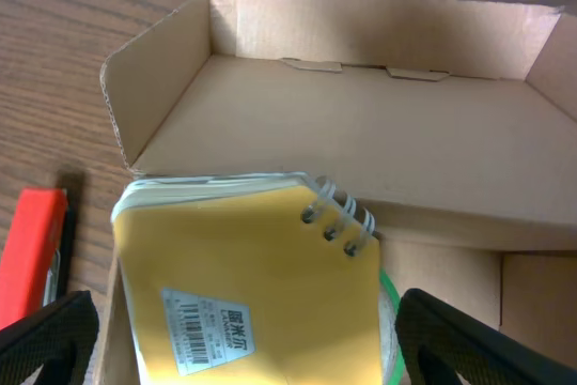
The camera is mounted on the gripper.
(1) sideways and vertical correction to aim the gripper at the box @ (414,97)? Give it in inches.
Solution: 3.4 inches to the right and 1.6 inches up in the gripper's frame.
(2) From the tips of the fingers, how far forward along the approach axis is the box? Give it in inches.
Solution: 4.5 inches forward.
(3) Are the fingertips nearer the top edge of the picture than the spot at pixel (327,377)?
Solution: Yes.
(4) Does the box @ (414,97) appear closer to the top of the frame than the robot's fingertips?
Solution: Yes.
